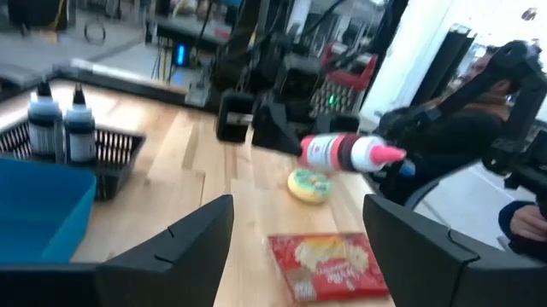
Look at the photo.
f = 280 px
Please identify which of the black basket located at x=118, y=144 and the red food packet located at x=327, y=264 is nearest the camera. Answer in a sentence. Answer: Looking at the black basket located at x=118, y=144 and the red food packet located at x=327, y=264, what sits nearer the lens is the red food packet.
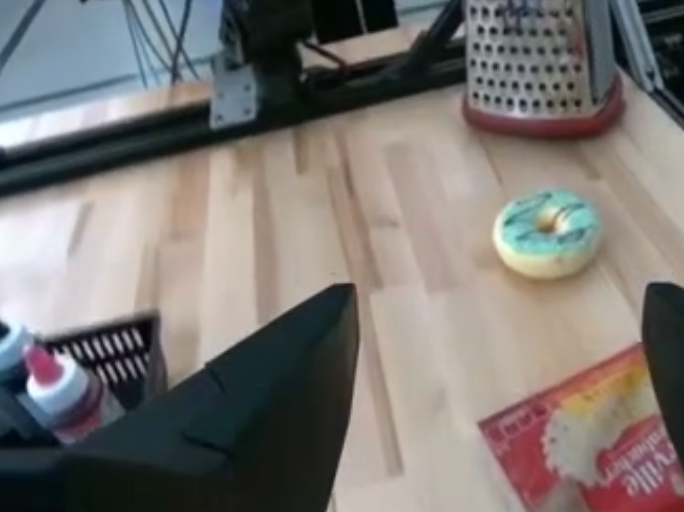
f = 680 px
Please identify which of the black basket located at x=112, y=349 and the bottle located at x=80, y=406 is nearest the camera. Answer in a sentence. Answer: Looking at the black basket located at x=112, y=349 and the bottle located at x=80, y=406, what sits nearer the lens is the bottle.
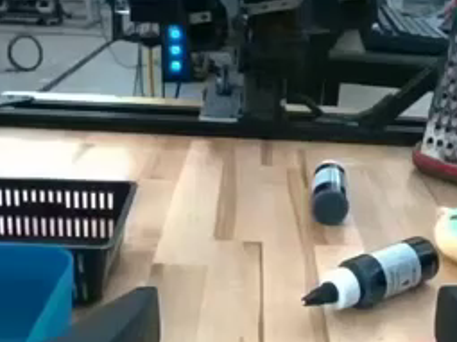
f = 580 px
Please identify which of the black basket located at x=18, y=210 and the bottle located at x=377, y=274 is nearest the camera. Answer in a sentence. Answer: Looking at the black basket located at x=18, y=210 and the bottle located at x=377, y=274, what sits nearer the lens is the bottle.
